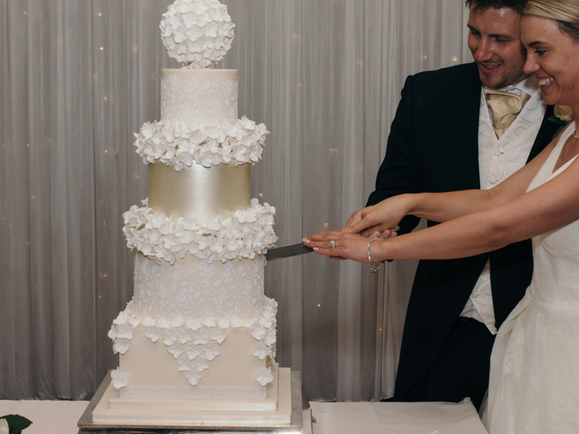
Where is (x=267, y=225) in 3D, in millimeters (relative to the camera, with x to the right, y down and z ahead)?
(-56, 21, 2056)

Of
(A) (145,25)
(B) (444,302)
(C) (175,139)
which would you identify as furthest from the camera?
(A) (145,25)

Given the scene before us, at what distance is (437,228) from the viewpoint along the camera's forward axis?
2.21 meters

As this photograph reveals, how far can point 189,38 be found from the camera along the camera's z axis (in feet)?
6.45

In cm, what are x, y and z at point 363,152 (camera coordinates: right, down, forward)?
(40, -35, 446)

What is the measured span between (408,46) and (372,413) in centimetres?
255

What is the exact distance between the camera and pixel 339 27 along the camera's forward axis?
174 inches

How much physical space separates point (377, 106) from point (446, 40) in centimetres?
50

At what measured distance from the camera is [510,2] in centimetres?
246

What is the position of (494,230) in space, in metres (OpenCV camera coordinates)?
(0.53, 0.04, 2.13)

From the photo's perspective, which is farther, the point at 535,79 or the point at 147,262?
the point at 535,79

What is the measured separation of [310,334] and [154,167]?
2709mm

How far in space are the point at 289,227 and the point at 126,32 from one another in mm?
1346

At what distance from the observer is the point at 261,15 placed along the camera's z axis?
438cm

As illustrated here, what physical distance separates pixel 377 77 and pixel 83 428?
292cm

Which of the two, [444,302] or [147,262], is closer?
[147,262]

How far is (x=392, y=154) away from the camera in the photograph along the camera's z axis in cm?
281

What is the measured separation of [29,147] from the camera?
444cm

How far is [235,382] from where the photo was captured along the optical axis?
2006mm

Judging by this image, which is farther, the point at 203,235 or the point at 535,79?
the point at 535,79

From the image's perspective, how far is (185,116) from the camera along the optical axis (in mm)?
1982

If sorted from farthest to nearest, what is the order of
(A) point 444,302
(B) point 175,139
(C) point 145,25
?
1. (C) point 145,25
2. (A) point 444,302
3. (B) point 175,139

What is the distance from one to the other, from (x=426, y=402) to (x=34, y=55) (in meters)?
2.95
